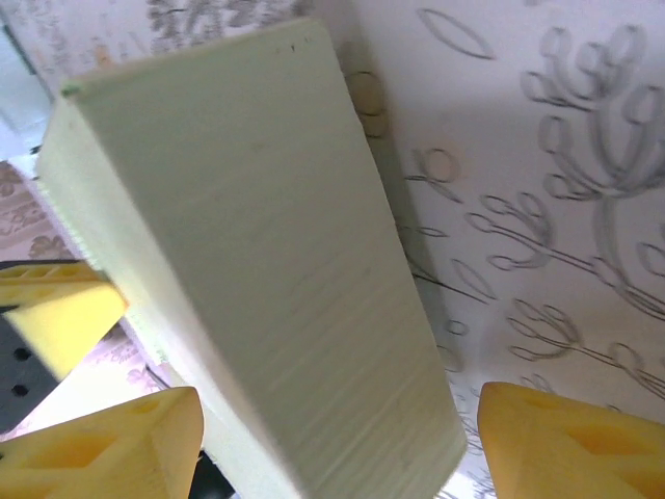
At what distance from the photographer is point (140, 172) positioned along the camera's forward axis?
56 mm

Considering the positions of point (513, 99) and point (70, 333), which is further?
point (70, 333)

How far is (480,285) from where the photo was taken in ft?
0.28

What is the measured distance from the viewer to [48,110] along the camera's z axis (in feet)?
0.81

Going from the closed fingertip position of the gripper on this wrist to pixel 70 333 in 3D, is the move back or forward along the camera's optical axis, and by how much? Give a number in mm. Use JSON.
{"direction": "forward", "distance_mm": 71}

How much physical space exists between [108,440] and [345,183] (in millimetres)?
62

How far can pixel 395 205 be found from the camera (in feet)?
0.30

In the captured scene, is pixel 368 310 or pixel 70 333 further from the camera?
pixel 70 333

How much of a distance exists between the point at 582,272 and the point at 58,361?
185 mm

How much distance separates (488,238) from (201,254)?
5.3 cm

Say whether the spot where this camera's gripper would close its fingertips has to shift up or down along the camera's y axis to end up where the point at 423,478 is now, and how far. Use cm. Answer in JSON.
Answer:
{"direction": "down", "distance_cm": 1.9}

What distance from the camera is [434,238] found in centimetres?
8.8

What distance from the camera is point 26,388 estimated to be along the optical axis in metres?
0.16

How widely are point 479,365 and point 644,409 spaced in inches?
1.32

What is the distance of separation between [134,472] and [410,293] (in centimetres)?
5.9

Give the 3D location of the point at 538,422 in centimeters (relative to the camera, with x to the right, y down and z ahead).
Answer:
(3.6, 3.0, 7.0)

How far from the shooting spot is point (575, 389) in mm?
83

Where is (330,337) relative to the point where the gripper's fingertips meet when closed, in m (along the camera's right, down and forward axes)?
(-0.002, -0.019, -0.017)

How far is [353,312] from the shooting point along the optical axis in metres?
0.08

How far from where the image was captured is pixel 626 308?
0.219 feet

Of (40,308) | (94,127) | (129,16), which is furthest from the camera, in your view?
(40,308)

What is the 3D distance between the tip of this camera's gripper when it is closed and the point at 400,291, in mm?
31

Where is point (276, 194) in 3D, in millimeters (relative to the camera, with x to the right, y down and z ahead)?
(-10, -9, 67)

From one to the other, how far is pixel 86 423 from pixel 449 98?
8.7 centimetres

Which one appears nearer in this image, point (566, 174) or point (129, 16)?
point (566, 174)

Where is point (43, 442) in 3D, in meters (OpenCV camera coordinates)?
(-0.049, 0.032, 0.067)

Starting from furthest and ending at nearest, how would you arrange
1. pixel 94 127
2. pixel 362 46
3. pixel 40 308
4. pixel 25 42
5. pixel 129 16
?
1. pixel 25 42
2. pixel 40 308
3. pixel 129 16
4. pixel 362 46
5. pixel 94 127
